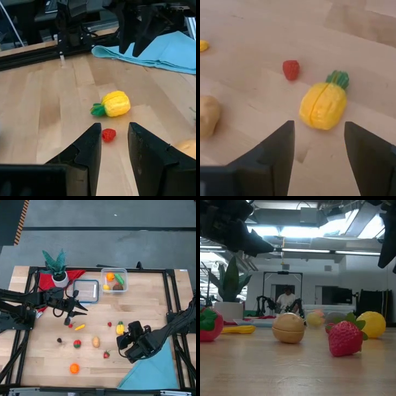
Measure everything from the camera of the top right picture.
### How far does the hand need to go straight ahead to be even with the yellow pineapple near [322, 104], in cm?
7.6 cm

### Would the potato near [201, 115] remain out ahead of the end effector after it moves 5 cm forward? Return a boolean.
true

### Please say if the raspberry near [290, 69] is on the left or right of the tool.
left

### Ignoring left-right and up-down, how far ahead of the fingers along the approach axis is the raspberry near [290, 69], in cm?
13.7 cm

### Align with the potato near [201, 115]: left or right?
left

